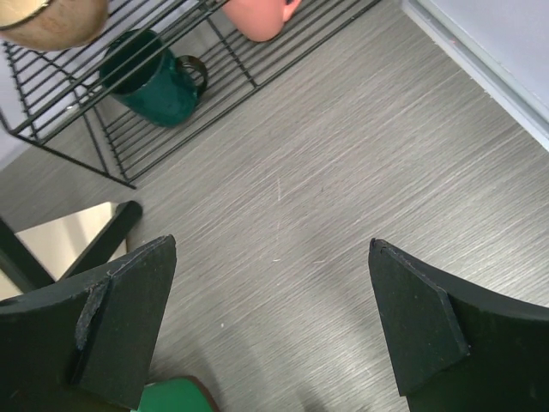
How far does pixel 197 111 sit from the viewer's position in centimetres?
44.1

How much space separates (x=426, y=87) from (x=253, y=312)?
1.008ft

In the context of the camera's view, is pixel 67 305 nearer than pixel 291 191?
Yes

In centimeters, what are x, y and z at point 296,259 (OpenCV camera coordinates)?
(2.2, 5.8, 36.2)

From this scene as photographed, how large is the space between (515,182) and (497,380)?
1.029 ft

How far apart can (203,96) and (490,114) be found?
333 millimetres

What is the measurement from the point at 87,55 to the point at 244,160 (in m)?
0.301

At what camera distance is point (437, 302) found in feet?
0.283

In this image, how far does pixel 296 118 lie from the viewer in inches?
15.67

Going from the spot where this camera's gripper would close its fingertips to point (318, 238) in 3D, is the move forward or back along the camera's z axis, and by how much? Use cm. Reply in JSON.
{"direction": "forward", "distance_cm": 21.1}

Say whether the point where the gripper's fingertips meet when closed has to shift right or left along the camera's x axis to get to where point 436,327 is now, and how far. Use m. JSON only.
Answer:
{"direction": "right", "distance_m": 0.045}

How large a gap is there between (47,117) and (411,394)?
630 mm

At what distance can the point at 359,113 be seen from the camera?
0.376 m

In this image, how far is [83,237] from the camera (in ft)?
1.397

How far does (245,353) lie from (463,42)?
16.25 inches

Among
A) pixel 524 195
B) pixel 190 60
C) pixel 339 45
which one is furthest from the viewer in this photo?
pixel 339 45

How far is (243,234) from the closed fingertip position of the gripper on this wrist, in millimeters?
241

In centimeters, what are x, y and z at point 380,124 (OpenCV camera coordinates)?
(11.4, -8.9, 36.6)

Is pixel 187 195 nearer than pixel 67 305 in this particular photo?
No

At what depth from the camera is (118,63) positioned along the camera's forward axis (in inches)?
14.71

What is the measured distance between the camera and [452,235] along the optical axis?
32.0 cm

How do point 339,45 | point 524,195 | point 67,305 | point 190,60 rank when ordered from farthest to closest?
point 339,45 > point 190,60 > point 524,195 > point 67,305

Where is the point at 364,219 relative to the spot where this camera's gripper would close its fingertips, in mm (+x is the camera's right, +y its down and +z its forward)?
(95, -4, 200)

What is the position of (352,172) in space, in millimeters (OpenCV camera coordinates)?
(83, -35, 364)

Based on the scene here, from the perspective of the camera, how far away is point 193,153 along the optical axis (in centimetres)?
43.1

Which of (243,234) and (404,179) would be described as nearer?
(404,179)

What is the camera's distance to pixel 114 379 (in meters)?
0.096
